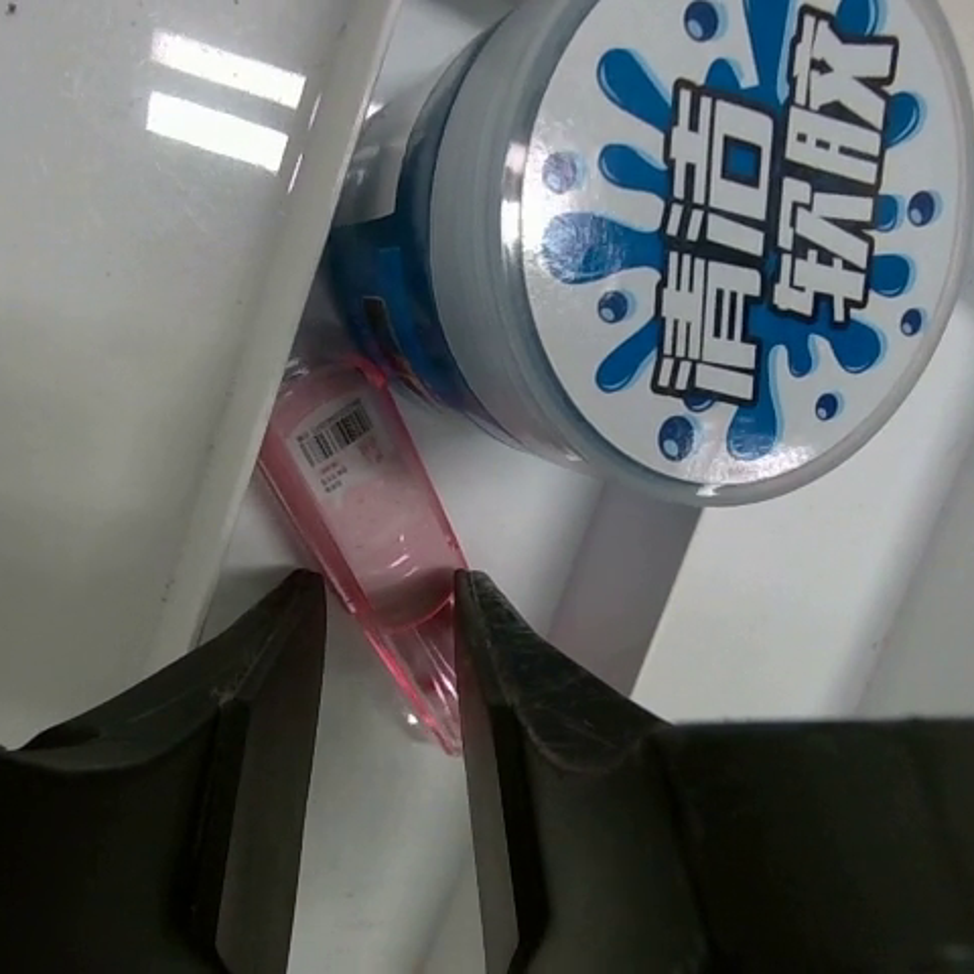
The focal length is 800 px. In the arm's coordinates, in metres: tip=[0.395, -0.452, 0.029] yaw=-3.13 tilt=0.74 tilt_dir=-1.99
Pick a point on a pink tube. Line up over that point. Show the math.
Pink tube: pixel (366, 532)
Spot straight below the gripper: (386, 584)
Offset right in the picture ≈ -0.005 m
Offset up in the picture ≈ 0.011 m
Picture right, in the arm's axes = (cos(yaw), sin(yaw)) = (cos(-3.13), sin(-3.13)) = (-1.000, -0.012)
Picture up, in the arm's axes = (-sin(yaw), cos(yaw)) = (0.012, -1.000)
Move = offset right · picture right + offset up · picture up = -0.005 · (-1.000, -0.012) + 0.011 · (0.012, -1.000) = (0.005, -0.011) m
Target = tip + move = (0.395, -0.452) + (0.005, -0.011) = (0.400, -0.463) m
Length of the move = √(0.005² + (-0.011)²) = 0.012 m
Lined up already (within 0.02 m)? 0.012 < 0.02, so yes
